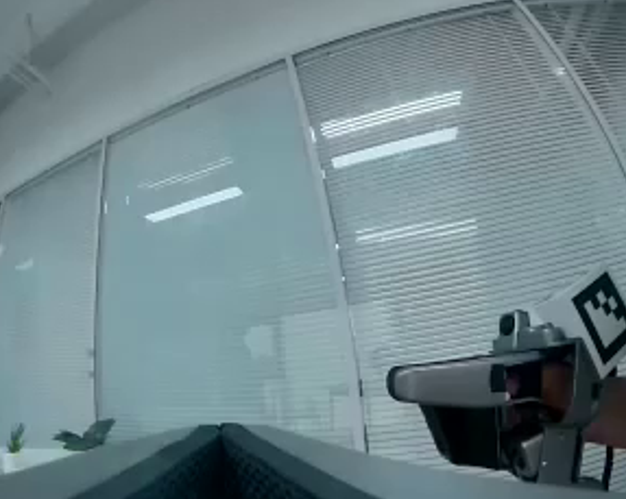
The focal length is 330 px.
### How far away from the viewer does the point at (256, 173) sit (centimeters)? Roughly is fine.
About 130 cm.

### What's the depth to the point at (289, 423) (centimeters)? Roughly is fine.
About 101 cm from the camera.

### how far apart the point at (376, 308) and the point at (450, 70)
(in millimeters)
Around 1002 mm, point to point.

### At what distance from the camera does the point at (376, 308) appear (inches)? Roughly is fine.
I'd estimate 42 in.

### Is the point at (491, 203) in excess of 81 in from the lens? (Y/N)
N

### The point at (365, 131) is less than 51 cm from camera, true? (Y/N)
N

